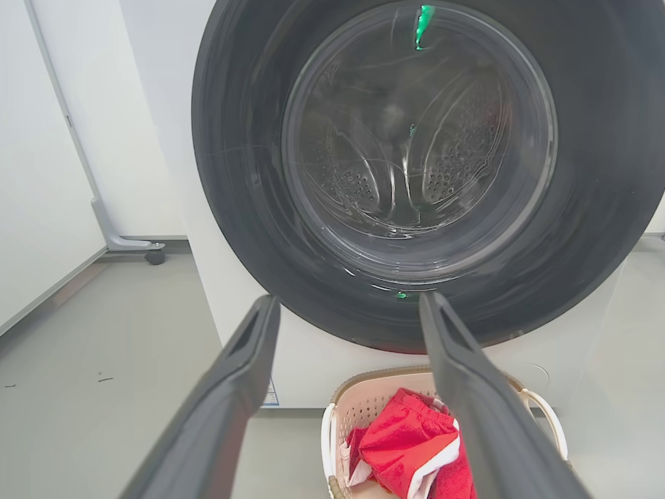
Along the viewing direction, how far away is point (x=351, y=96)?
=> about 38.3 cm
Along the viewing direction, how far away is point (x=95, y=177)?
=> about 93.9 cm
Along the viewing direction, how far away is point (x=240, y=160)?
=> about 37.1 cm
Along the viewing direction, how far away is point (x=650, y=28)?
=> about 23.8 cm
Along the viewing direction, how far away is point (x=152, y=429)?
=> about 58.9 cm
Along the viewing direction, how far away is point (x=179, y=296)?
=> about 92.7 cm
